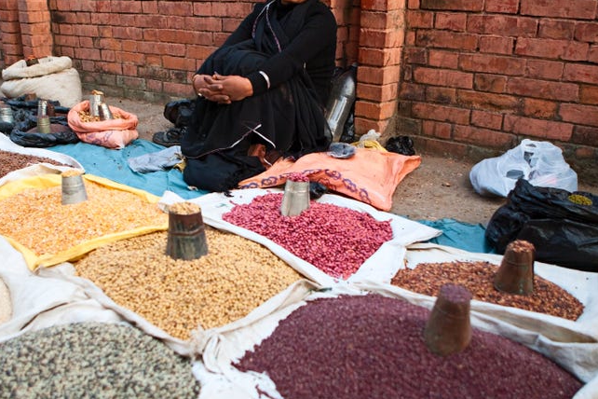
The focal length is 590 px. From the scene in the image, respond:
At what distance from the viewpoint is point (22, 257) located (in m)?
2.62

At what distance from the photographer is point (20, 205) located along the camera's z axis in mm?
3051

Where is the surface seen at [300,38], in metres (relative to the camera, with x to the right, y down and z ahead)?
(0.01, -1.00, 3.74)

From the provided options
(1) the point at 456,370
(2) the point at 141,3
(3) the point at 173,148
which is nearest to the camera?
(1) the point at 456,370

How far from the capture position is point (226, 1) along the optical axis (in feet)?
16.4

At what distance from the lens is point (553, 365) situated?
78.0 inches

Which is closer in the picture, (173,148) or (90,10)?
(173,148)

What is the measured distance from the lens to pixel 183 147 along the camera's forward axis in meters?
3.96

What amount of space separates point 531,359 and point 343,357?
2.07ft

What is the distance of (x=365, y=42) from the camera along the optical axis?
13.5ft

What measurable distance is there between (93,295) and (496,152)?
287 cm

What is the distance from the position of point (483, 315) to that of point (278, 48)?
7.52 ft

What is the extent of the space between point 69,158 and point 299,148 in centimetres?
155

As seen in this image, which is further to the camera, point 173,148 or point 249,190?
point 173,148

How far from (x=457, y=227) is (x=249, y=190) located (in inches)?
48.3

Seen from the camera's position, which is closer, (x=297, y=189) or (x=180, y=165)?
(x=297, y=189)

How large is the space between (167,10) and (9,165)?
2.41 meters

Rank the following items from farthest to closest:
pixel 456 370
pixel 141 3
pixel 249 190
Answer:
pixel 141 3 > pixel 249 190 > pixel 456 370

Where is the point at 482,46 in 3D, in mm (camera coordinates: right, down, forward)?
(1197, -999, 3936)

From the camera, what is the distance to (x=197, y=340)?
2016 millimetres

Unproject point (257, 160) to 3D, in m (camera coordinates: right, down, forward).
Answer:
(-0.27, -0.24, 3.76)

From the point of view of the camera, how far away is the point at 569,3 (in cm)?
356

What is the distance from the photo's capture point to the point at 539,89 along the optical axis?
149 inches
